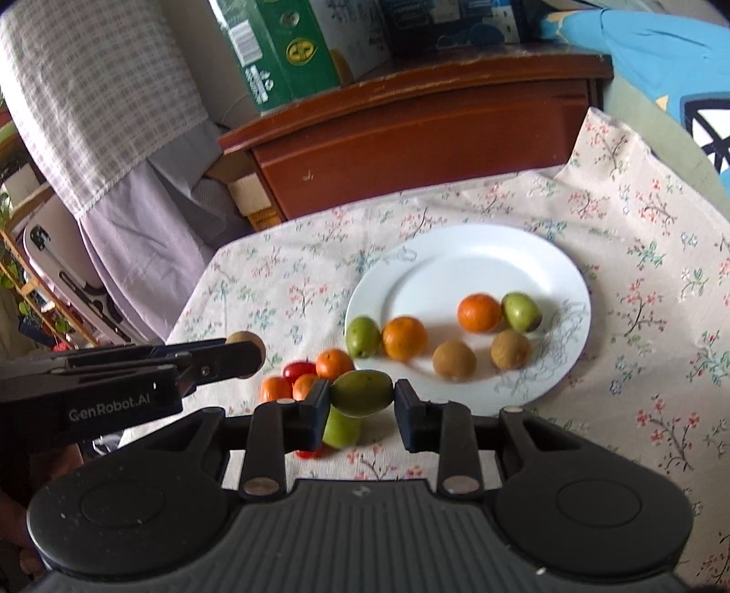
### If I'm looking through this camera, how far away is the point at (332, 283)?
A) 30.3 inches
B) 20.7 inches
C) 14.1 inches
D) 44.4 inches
C) 14.1 inches

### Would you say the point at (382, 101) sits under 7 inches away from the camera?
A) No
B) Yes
A) No

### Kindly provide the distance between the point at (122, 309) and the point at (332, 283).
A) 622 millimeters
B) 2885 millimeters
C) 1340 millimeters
A) 622 millimeters

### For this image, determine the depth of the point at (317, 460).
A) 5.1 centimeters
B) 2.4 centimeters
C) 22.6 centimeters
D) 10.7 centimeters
C) 22.6 centimeters

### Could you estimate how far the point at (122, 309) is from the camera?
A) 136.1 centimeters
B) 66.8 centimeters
B) 66.8 centimeters

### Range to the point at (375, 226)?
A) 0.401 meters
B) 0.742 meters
A) 0.401 meters

